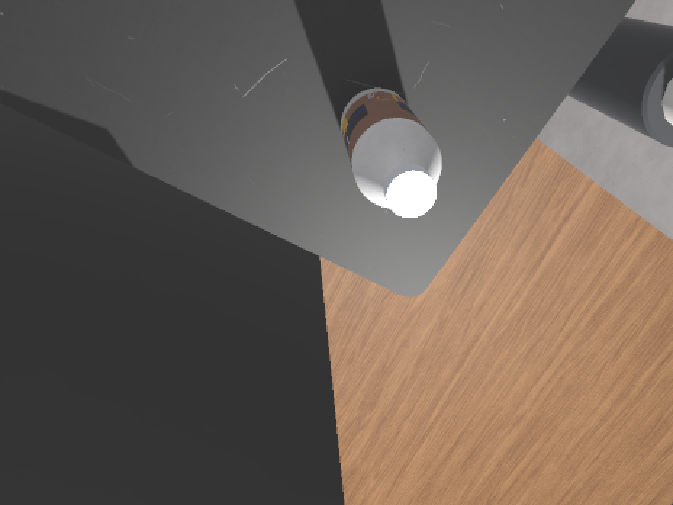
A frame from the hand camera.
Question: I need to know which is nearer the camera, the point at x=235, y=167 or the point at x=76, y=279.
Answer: point at x=235, y=167

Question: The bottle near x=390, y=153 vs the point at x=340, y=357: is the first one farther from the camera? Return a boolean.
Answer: False

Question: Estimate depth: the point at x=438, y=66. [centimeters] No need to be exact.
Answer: 49

